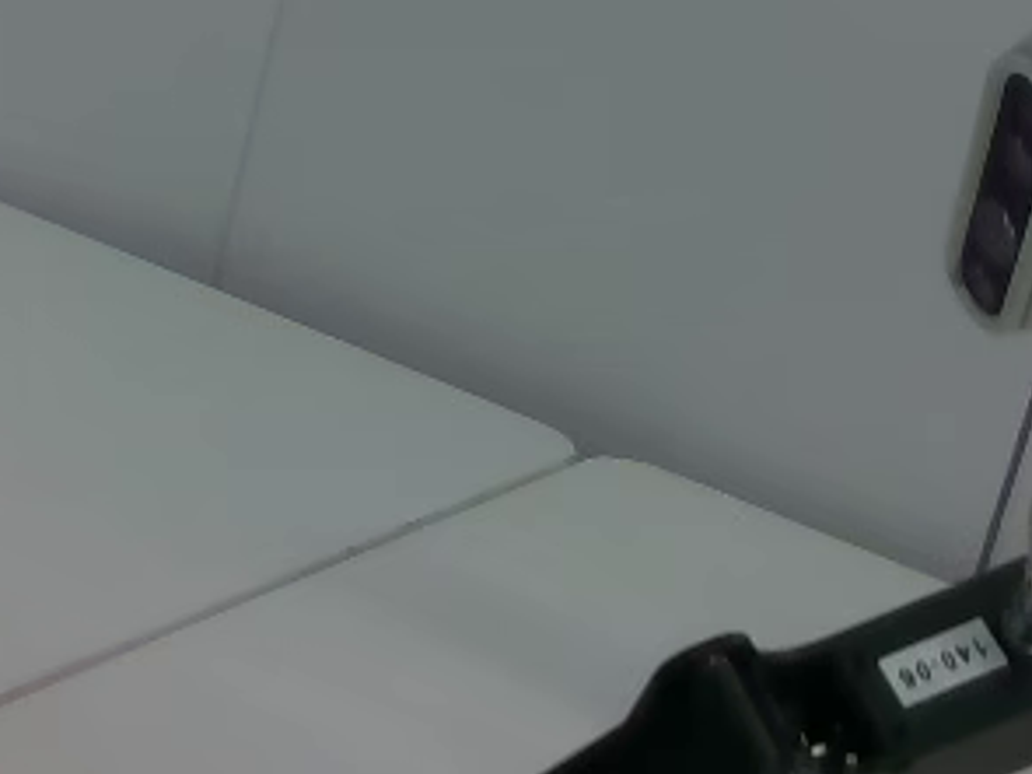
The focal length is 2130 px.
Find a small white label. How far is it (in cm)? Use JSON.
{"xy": [942, 656], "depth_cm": 40.3}
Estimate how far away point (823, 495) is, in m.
0.898
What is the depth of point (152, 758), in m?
0.559
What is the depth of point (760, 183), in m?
0.901
